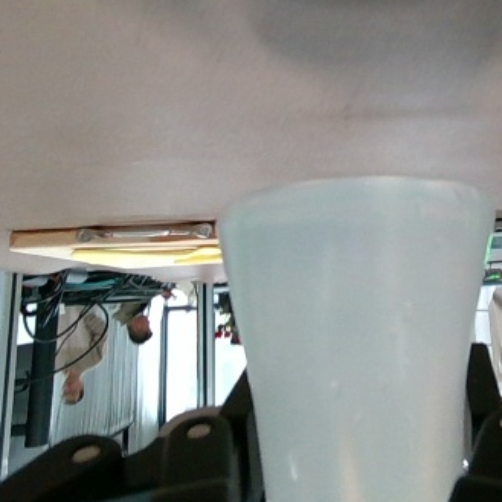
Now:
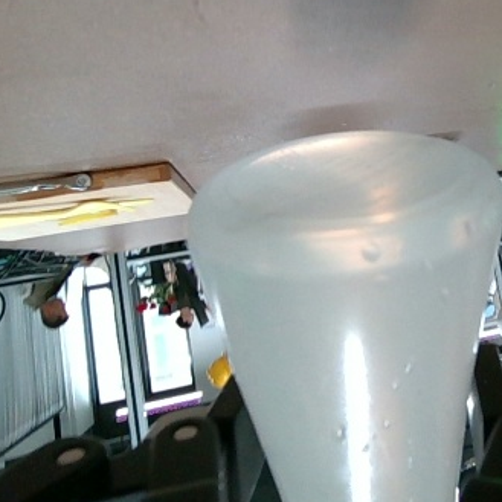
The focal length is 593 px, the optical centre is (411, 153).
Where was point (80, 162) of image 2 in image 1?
[205, 214]
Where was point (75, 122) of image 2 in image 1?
[217, 187]
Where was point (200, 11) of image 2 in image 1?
[348, 122]
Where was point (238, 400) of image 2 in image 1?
on the gripper
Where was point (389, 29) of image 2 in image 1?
out of view
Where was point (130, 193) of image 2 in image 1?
hidden
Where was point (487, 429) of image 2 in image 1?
on the gripper
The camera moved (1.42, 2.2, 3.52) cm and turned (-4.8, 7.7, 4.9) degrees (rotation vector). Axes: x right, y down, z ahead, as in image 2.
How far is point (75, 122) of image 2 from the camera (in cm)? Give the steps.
Same point in image 1: (217, 187)
Lens distortion: small
Without the rotation = (217, 187) rotated by (4.8, -7.7, -4.9) degrees = (127, 159)
Parallax in x = 127 - 75 = 52 px
Pixels from centre = 127 - 411 = -284 px
Depth = (focal length × move right - pixels from centre × move ahead) / parallax = (593 × 1.42 - (-284) × 3.52) / 52 = (842.06 - (-999.68)) / 52 = 1841.74 / 52 = 35.4 cm
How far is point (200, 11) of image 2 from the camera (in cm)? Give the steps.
Same point in image 1: (348, 122)
Lens distortion: small
Without the rotation = (348, 122) rotated by (4.8, -7.7, -4.9) degrees = (260, 80)
Parallax in y = 80 - 11 = 69 px
Pixels from centre = 80 - 153 = -73 px
Depth = (focal length × move down - pixels from centre × move ahead) / parallax = (593 × 2.2 - (-73) × 3.52) / 69 = (1304.6 - (-256.96)) / 69 = 1561.56 / 69 = 22.6 cm
